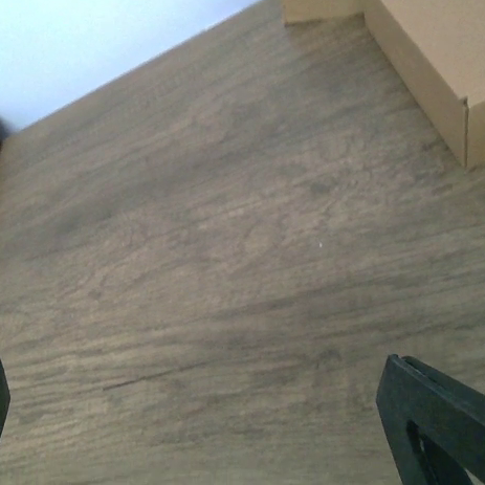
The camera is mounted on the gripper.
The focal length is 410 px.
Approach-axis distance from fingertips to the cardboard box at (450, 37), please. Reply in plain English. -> Approx. 18.2 centimetres.
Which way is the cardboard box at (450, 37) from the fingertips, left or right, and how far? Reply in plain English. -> That's 14.4 centimetres right.
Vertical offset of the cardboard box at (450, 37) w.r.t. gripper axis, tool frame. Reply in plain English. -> Approximately 7.5 centimetres up.
